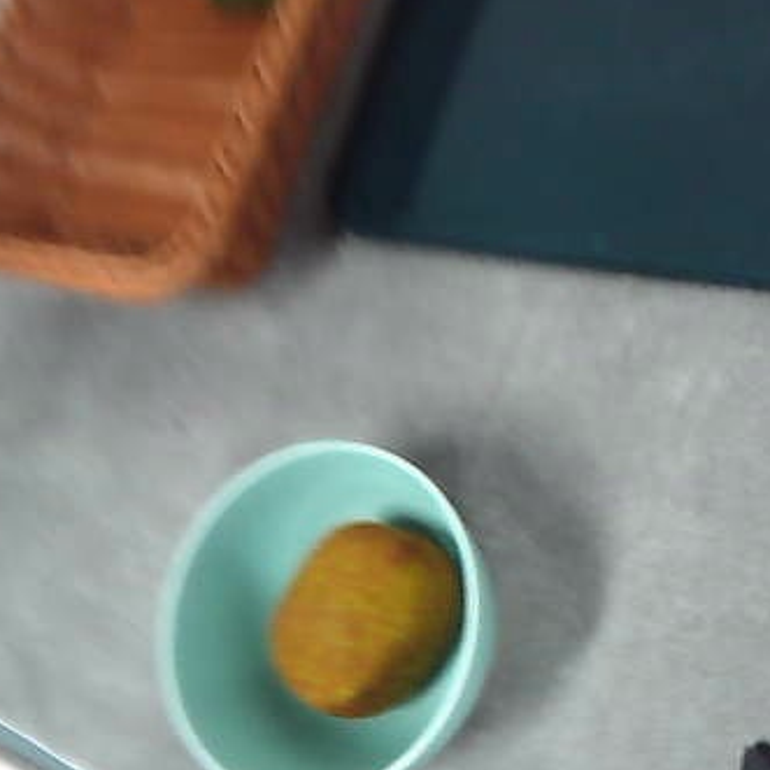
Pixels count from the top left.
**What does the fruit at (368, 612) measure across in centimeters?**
5.7 cm

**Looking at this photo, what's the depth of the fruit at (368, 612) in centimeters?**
34.4 cm

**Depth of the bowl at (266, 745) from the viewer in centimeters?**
36.3 cm

